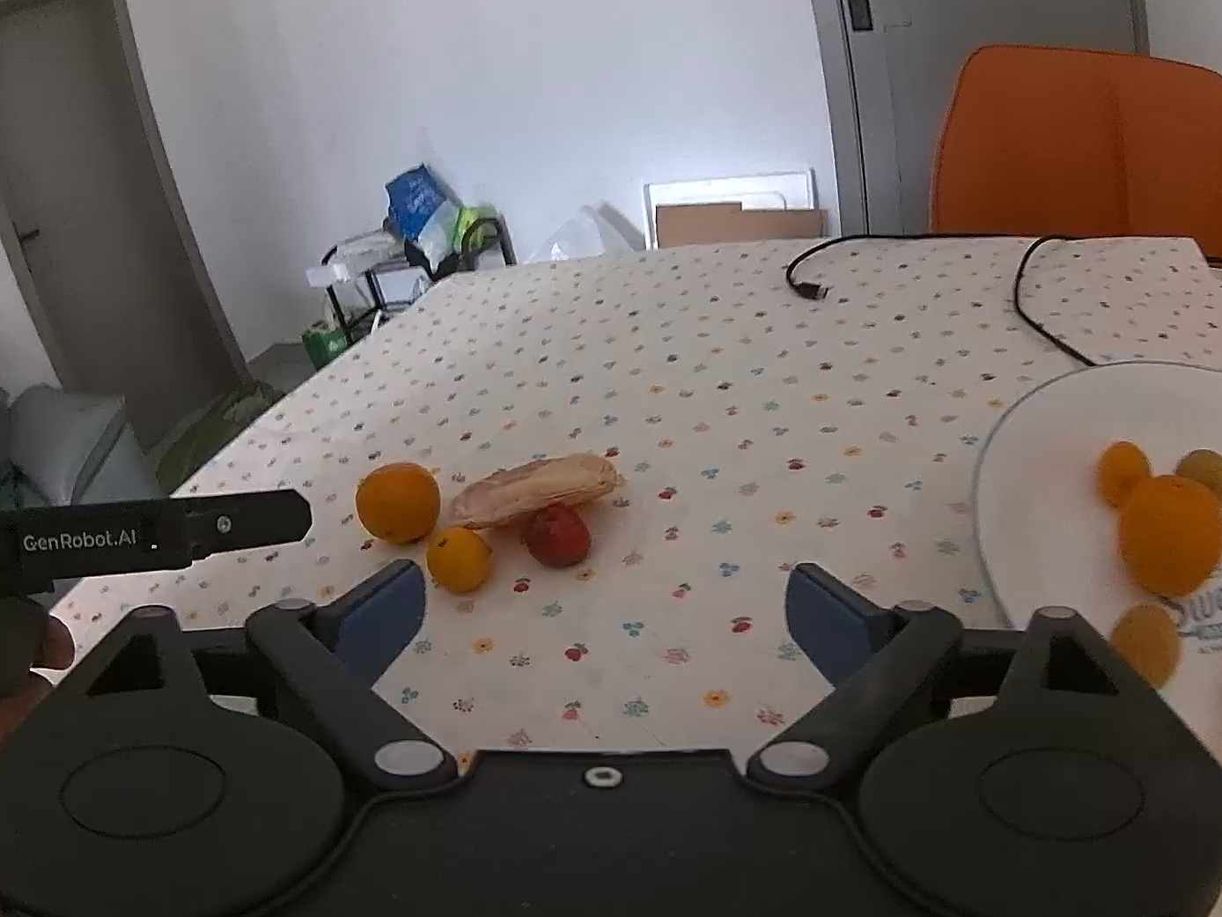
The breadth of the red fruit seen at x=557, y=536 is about 1.0 inches.
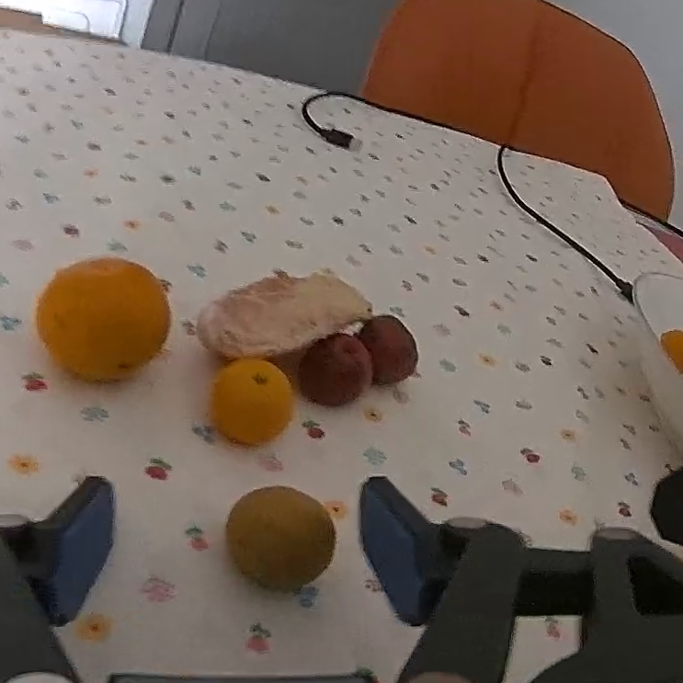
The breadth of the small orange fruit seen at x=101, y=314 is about 1.5 inches.
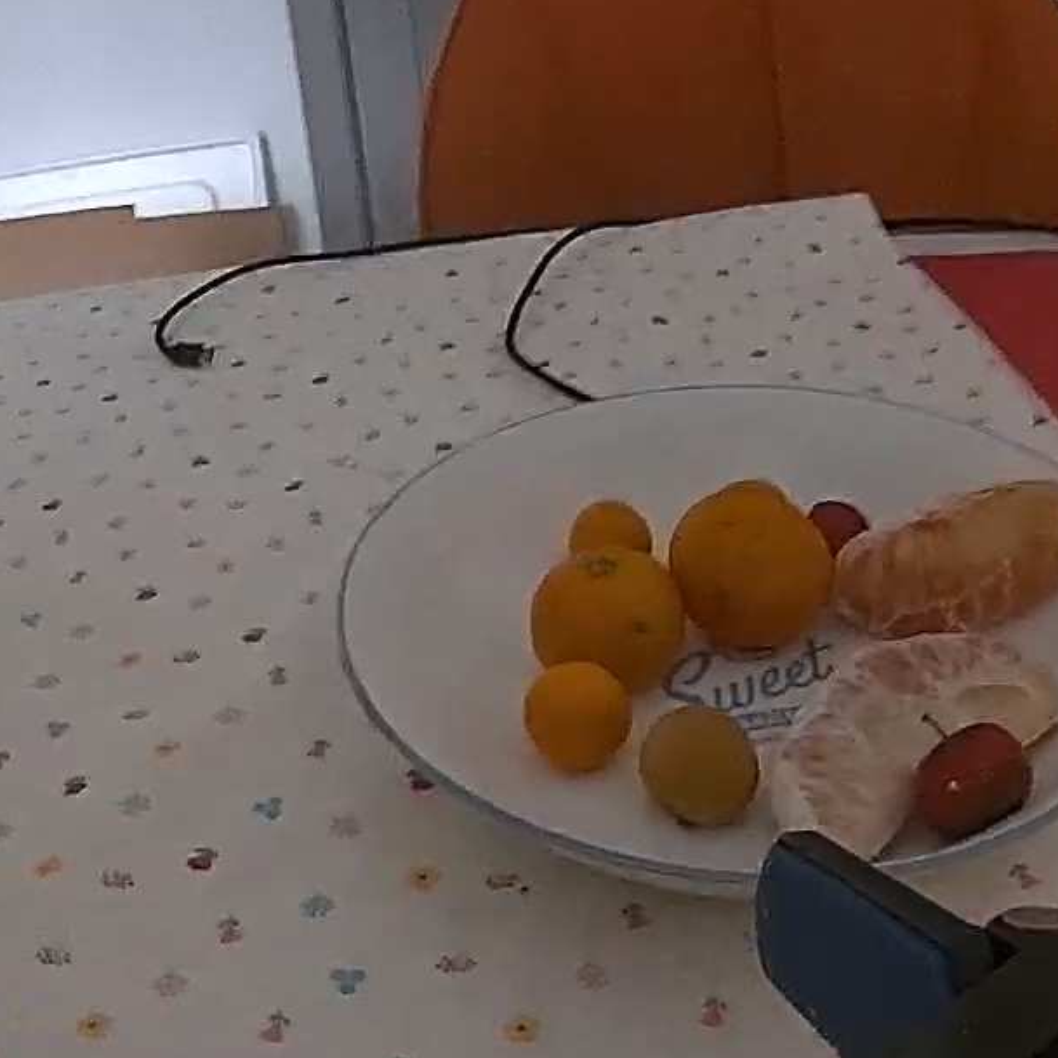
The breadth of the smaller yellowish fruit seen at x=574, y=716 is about 1.0 inches.
